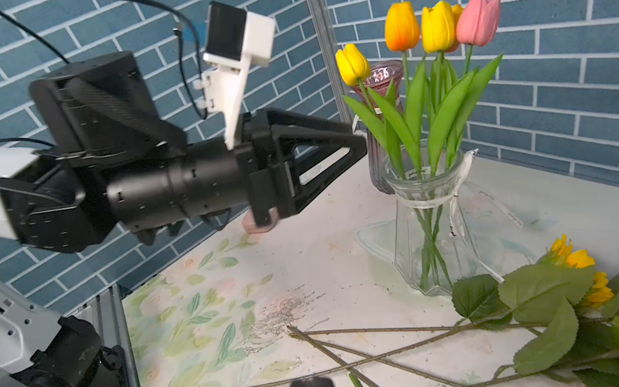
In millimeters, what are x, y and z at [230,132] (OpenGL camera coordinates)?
(-59, 42, -247)

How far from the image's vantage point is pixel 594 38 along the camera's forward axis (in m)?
0.459

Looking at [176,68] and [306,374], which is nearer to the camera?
[306,374]

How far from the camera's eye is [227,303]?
1.886ft

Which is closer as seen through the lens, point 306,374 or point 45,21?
point 306,374

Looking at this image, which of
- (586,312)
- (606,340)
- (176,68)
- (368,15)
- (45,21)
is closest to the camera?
(606,340)

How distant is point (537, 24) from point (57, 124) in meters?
0.610

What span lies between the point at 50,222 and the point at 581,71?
2.172ft

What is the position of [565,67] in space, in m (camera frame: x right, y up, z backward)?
(0.377, 0.173, -0.501)

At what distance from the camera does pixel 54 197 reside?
0.243 meters

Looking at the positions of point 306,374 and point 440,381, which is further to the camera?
point 306,374

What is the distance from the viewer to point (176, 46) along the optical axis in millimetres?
687

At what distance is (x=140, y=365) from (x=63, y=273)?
0.983 ft

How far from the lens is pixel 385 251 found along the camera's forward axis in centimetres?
55.0

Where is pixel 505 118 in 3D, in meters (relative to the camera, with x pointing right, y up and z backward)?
(0.356, 0.125, -0.613)

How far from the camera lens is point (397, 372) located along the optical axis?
394 mm

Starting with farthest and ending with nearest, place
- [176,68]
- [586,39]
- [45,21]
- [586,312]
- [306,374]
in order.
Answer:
[176,68], [45,21], [586,39], [306,374], [586,312]

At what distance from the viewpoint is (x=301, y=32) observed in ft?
2.710

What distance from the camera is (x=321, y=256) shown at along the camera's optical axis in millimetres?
592

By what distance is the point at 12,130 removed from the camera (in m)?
0.574

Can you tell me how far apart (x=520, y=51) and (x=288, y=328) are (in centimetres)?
54.3

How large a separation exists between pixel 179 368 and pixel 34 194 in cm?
36.3

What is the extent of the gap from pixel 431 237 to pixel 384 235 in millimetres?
174
